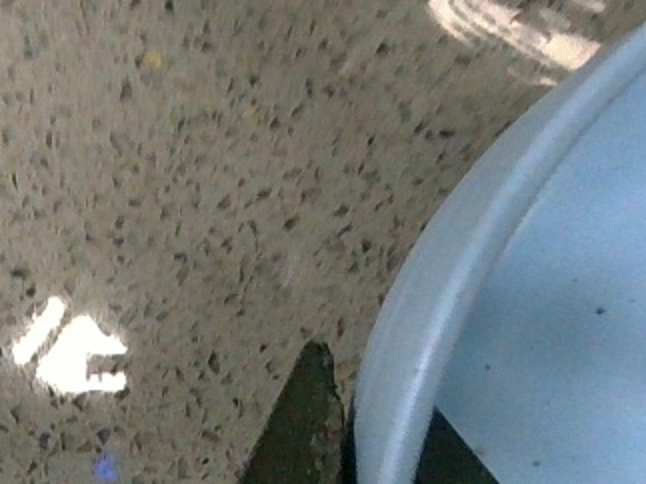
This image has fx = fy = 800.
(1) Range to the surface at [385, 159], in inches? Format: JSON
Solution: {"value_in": 5.4}
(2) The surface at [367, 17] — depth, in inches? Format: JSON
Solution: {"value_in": 5.3}
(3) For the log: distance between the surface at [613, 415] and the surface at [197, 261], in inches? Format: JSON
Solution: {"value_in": 2.9}
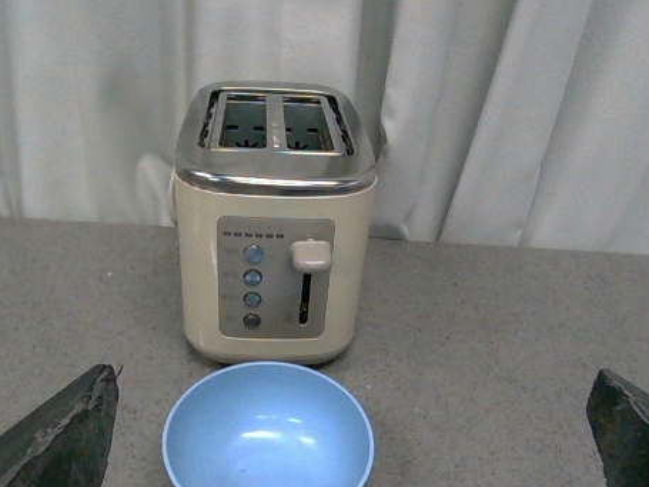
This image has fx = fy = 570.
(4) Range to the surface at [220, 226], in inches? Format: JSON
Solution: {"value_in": 15.9}
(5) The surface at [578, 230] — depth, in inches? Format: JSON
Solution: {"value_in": 28.2}
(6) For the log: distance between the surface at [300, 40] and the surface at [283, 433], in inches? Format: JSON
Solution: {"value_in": 15.6}
